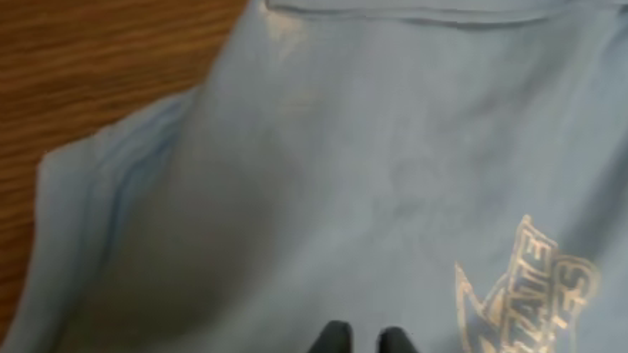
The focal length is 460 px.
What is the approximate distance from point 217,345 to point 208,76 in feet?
0.29

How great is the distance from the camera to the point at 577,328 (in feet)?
0.55

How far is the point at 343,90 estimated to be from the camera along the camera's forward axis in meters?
0.17

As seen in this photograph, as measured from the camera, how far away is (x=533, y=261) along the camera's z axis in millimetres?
168

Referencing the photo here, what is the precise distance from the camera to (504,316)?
16.4cm

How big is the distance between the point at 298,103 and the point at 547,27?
0.11 metres

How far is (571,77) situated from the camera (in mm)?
181

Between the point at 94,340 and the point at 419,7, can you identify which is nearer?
the point at 94,340

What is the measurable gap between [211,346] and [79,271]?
4.7 centimetres

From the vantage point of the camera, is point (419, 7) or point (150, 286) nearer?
point (150, 286)

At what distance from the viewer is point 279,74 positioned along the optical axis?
6.55 inches

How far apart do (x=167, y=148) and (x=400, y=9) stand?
10.0 centimetres

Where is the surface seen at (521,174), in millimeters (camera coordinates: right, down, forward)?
(81, -1, 172)

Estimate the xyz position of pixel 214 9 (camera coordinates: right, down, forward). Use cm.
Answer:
(-3.4, -5.8, 16.7)

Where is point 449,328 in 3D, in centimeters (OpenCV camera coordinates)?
(4.9, 5.5, 16.1)

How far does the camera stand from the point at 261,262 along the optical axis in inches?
6.18

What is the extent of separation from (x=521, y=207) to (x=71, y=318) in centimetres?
15.8

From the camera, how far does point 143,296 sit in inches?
5.93

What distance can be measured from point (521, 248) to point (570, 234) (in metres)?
0.02

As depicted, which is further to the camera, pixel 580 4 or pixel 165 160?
pixel 580 4

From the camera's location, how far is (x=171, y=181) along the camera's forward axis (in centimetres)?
15.7
